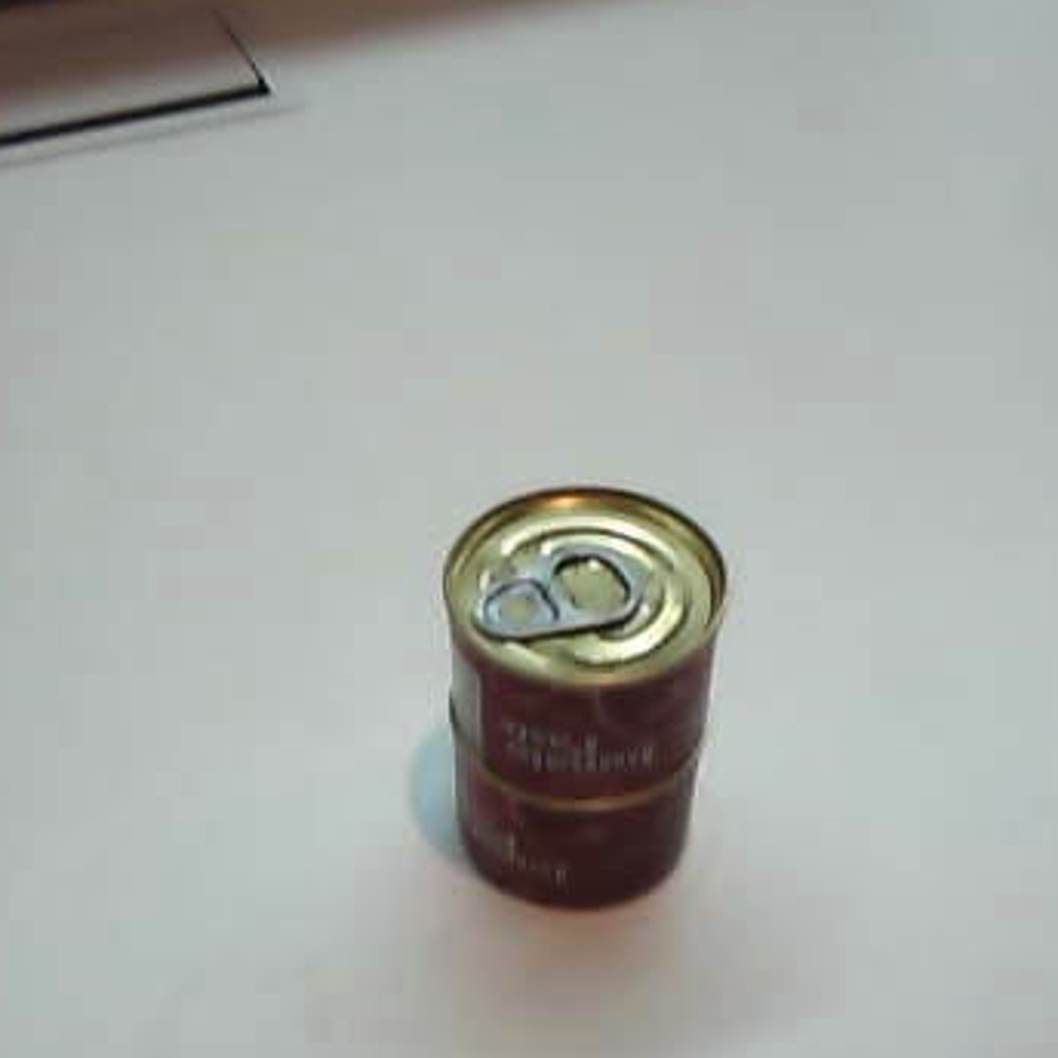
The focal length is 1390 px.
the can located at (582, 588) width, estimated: 4.8 centimeters
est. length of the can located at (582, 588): 8.8 centimeters
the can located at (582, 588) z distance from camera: 26.2 centimeters
